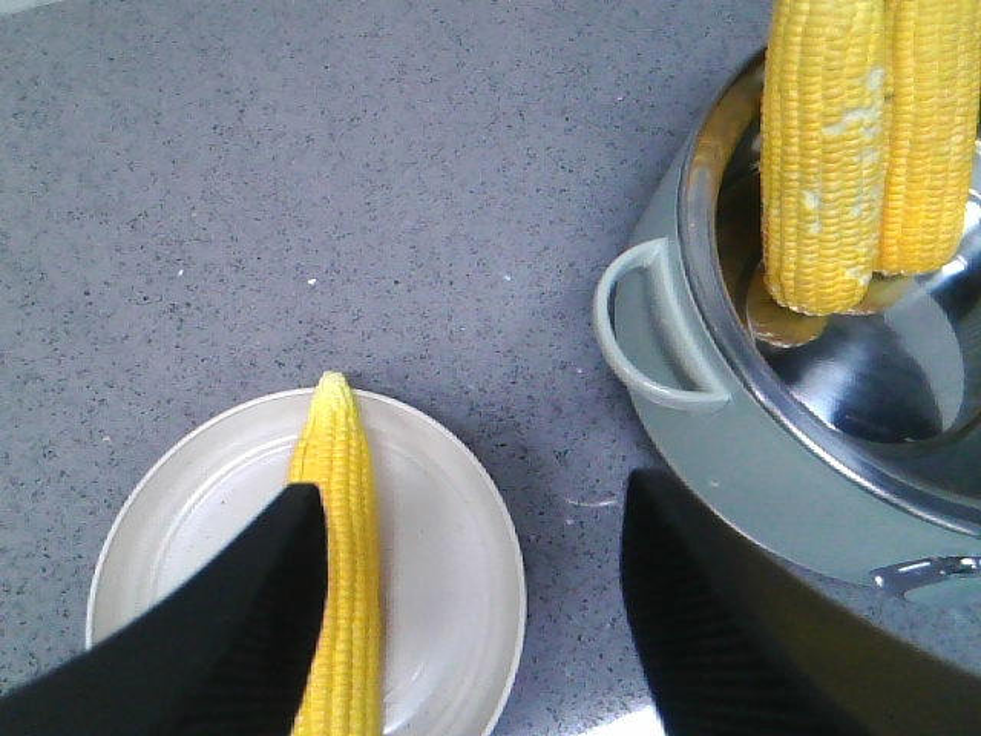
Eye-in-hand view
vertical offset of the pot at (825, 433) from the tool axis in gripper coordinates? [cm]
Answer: 6 cm down
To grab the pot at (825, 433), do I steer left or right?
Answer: Right
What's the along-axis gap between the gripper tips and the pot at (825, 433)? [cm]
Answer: Approx. 14 cm
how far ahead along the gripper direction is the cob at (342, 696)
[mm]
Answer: Approx. 134 mm
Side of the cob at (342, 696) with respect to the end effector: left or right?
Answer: Left
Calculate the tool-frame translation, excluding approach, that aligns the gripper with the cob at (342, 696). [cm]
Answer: 5 cm left; 18 cm down
